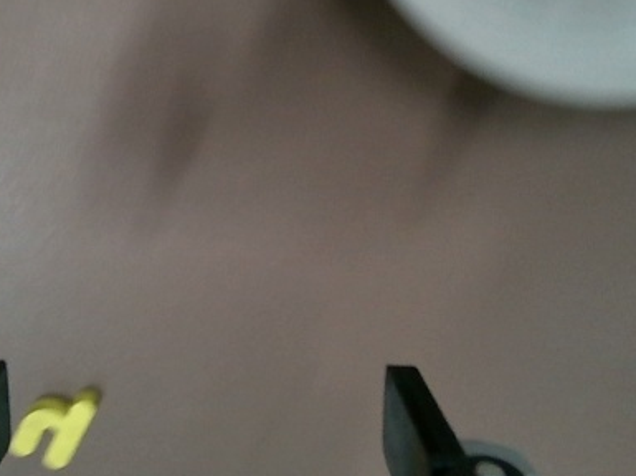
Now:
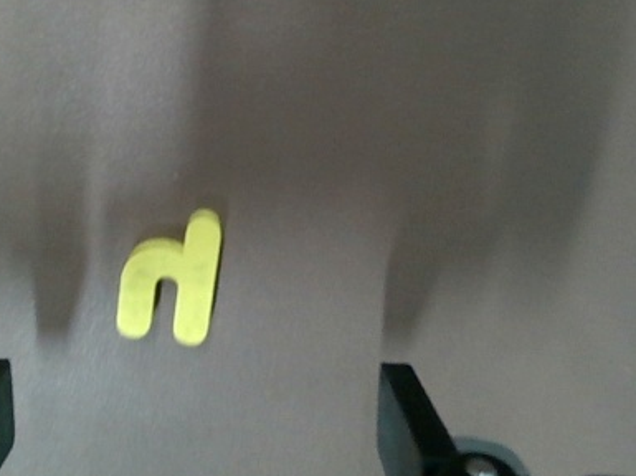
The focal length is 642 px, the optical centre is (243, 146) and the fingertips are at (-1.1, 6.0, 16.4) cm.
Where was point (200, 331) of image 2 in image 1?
[64, 462]
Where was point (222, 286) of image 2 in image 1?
[84, 437]
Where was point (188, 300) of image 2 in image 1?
[60, 444]
